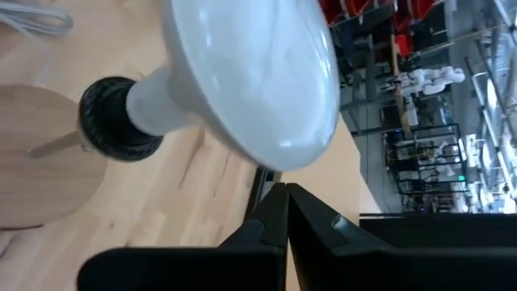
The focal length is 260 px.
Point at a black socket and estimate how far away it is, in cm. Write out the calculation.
Location: (113, 130)
Edge pixels: (94, 82), (135, 161)
Size in pixels = sqrt((135 - 94)^2 + (161 - 82)^2) = 89 px
Real size ≈ 5.3 cm
Distance from the camera = focal length * real size / size in pixels = 260 * 5.3 / 89 = 15.5 cm
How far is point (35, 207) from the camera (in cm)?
25.3
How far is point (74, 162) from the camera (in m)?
0.282
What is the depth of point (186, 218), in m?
0.415
